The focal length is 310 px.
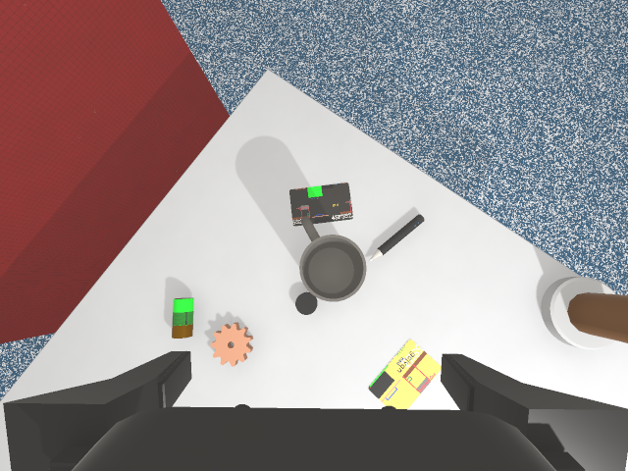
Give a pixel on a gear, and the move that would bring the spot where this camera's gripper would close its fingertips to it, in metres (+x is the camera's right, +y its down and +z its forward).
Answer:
(228, 348), offset (-0.113, 0.095, 0.276)

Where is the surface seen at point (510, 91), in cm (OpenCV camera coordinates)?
(79.8, -58.3, 123.9)

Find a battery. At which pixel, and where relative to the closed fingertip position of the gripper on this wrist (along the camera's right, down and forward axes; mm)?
[183,318], offset (-171, 55, 272)

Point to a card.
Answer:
[321, 203]

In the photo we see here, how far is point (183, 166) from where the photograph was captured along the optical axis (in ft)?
2.849

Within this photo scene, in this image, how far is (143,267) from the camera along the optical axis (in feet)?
1.421

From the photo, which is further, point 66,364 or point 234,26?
point 234,26

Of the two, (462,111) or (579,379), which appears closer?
(579,379)

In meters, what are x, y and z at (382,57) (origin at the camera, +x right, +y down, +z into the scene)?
(0.287, -0.749, 1.283)

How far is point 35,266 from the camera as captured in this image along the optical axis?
64.9 centimetres

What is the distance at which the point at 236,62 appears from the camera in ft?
4.289

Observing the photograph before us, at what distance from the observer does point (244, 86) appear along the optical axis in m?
1.290

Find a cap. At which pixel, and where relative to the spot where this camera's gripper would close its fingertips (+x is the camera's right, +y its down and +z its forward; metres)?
[306, 303], offset (-0.010, 0.037, 0.280)

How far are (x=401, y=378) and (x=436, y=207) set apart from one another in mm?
234

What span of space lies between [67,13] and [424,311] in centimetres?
64.7

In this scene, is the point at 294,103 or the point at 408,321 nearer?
the point at 408,321

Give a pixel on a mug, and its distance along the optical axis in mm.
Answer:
(331, 265), 419 mm

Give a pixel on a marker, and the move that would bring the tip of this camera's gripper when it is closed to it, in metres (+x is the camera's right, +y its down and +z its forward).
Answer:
[397,236], offset (0.113, -0.051, 0.288)

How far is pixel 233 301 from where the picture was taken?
42.1cm

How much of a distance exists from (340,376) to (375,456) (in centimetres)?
38.0

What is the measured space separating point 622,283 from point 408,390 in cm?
124.2

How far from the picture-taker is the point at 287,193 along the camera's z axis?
0.439 m

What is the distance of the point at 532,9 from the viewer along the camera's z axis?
1.285 meters
